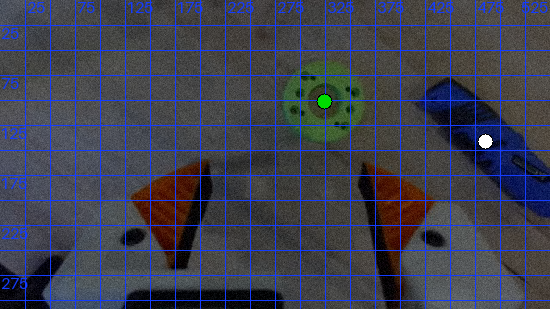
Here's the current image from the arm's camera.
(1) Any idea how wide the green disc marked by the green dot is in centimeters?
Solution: roughly 8.7 cm
